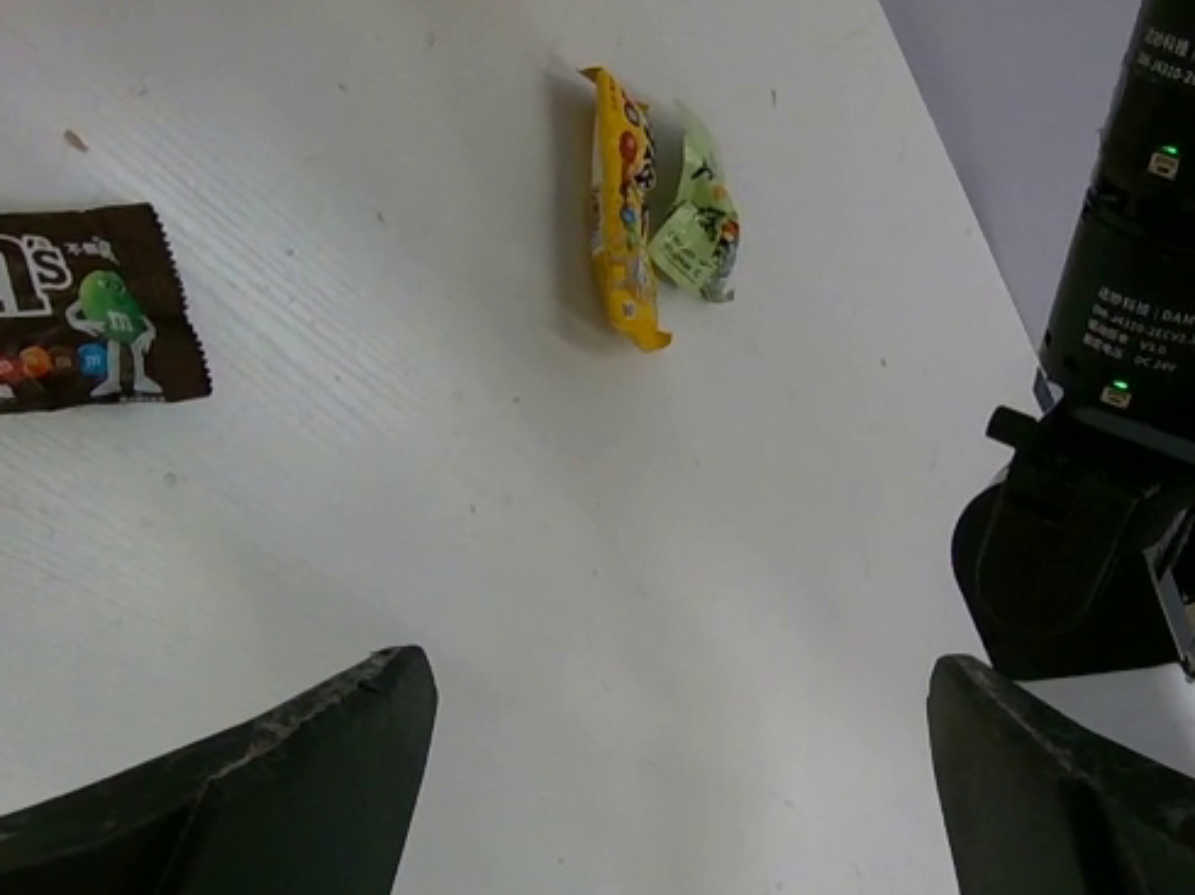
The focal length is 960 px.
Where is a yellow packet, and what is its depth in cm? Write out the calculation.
Position in the image: (623, 140)
Endpoints: (610, 74), (636, 341)
Span in pixels = √((636 - 610)² + (341 - 74)²) = 268 px
True span ≈ 11.9 cm
Distance from the camera = focal length · true span / span in pixels = 960 · 11.9 / 268 = 42.6 cm
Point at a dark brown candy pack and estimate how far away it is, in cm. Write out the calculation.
Position in the image: (64, 298)
Endpoints: (67, 214), (80, 404)
Span in pixels = √((80 - 67)² + (404 - 214)²) = 190 px
True span ≈ 5.5 cm
Distance from the camera = focal length · true span / span in pixels = 960 · 5.5 / 190 = 27.8 cm
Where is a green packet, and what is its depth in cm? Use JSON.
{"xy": [693, 249], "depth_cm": 49.3}
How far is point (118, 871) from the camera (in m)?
0.073
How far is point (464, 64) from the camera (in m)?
0.401
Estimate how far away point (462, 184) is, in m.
0.403
